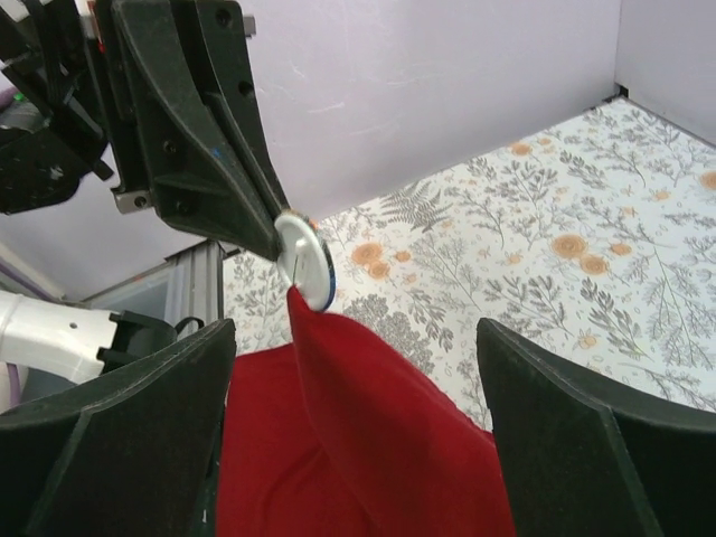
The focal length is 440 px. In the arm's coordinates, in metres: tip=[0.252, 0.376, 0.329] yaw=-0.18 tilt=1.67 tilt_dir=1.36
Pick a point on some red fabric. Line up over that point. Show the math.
Red fabric: at (337, 411)
Going straight down, the gripper lands at: (393, 409)
Offset right in the picture ≈ -0.028 m
Offset up in the picture ≈ 0.007 m
Picture right, in the arm's axes = (cos(yaw), sin(yaw)) = (cos(-0.18), sin(-0.18)) = (0.984, -0.179)
Picture up, in the arm's axes = (-sin(yaw), cos(yaw)) = (0.179, 0.984)
Move = offset right · picture right + offset up · picture up = -0.028 · (0.984, -0.179) + 0.007 · (0.179, 0.984) = (-0.026, 0.012) m
Goal = tip + move = (0.252, 0.376) + (-0.026, 0.012) = (0.226, 0.388) m
Distance to move = √((-0.026)² + 0.012²) = 0.029 m
Lined up before moving (within 0.02 m)? 0.029 ≥ 0.02, so no
